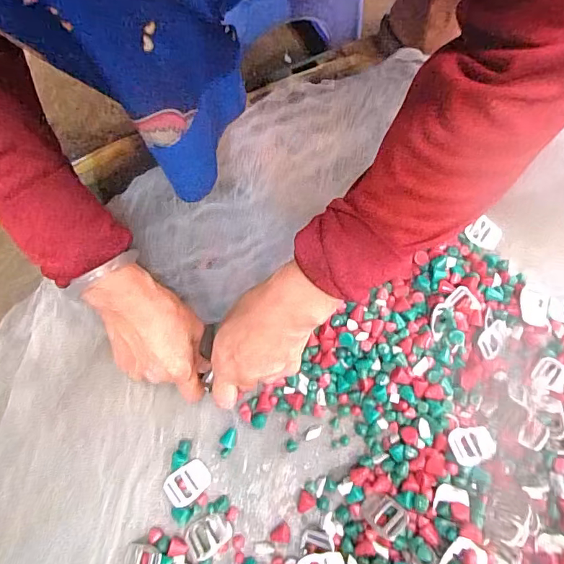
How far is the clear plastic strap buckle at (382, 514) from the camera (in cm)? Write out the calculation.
Edge pixels: (365, 499), (403, 532)
Actual size ≈ 4.2 cm
Size in pixels = sqrt((403 - 365)^2 + (532 - 499)^2) = 50 px
Focal length ≈ 450 px
Depth = focal length * actual size / size in pixels = 450 * 4.2 / 50 = 37.8 cm
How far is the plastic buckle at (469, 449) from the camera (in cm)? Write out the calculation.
Edge pixels: (448, 444), (496, 444)
Actual size ≈ 4.3 cm
Size in pixels = 496 - 448 = 48 px
Depth = focal length * actual size / size in pixels = 450 * 4.3 / 48 = 40.3 cm
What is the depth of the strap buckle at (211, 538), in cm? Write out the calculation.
Edge pixels: (184, 536), (232, 536)
Actual size ≈ 4.1 cm
Size in pixels = 232 - 184 = 48 px
Depth = focal length * actual size / size in pixels = 450 * 4.1 / 48 = 38.4 cm
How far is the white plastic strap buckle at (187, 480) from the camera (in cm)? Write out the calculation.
Edge pixels: (167, 498), (208, 469)
Actual size ≈ 4.4 cm
Size in pixels = sqrt((208 - 167)^2 + (498 - 469)^2) = 50 px
Depth = focal length * actual size / size in pixels = 450 * 4.4 / 50 = 39.6 cm
